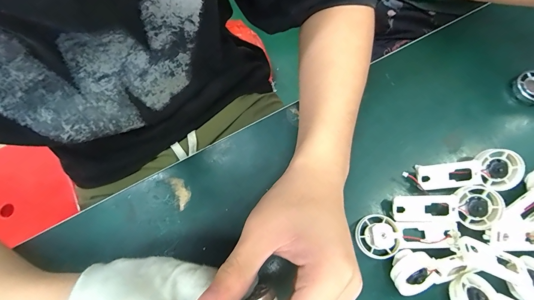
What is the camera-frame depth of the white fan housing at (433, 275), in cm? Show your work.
Edge pixels: (393, 282), (458, 255)
Actual size across the view ≈ 6.2 cm
Apparent size = sqrt((458 - 393)^2 + (282 - 255)^2) = 70 px
Focal length ≈ 280 px
Distance from the camera = focal length * actual size / apparent size = 280 * 6.2 / 70 = 24.8 cm
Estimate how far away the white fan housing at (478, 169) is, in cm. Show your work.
Edge pixels: (414, 169), (525, 169)
Actual size across the view ≈ 10.6 cm
Apparent size = 525 - 414 = 111 px
Distance from the camera = focal length * actual size / apparent size = 280 * 10.6 / 111 = 26.7 cm
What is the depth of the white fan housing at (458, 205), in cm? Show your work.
Edge pixels: (391, 207), (505, 207)
Actual size across the view ≈ 10.5 cm
Apparent size = 505 - 391 = 114 px
Distance from the camera = focal length * actual size / apparent size = 280 * 10.5 / 114 = 25.8 cm
